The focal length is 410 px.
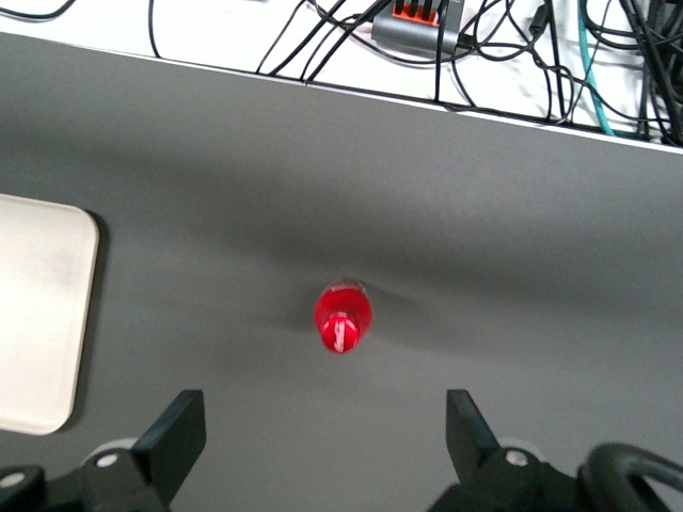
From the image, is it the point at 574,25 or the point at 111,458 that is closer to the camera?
the point at 111,458

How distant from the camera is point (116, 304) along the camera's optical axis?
0.47m

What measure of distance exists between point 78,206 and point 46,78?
15.2 centimetres

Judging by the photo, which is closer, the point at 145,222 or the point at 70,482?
the point at 70,482

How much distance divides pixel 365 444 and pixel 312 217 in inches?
10.60

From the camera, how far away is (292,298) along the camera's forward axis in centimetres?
47.1

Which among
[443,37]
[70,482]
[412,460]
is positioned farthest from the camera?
[412,460]

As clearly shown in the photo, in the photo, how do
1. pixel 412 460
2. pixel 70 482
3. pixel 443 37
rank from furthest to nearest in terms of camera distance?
pixel 412 460 > pixel 443 37 > pixel 70 482

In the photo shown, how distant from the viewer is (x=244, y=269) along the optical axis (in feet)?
1.54

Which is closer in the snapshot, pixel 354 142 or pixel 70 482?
pixel 70 482

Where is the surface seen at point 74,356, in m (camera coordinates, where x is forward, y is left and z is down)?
(0.473, 0.316, 0.117)

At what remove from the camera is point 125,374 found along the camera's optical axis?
475mm

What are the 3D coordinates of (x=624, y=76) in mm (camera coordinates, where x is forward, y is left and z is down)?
(460, -315, -204)

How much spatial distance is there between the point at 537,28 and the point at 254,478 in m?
0.61

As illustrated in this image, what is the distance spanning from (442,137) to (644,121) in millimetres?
227

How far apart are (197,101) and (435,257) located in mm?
325

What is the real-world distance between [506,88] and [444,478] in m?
0.46

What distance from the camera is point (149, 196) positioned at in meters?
0.47

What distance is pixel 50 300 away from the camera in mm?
472

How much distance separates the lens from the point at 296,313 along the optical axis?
47.1 centimetres

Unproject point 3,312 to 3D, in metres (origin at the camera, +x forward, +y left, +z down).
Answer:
(0.474, 0.399, 0.065)

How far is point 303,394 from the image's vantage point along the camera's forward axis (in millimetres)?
473

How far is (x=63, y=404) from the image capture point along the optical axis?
1.555 ft
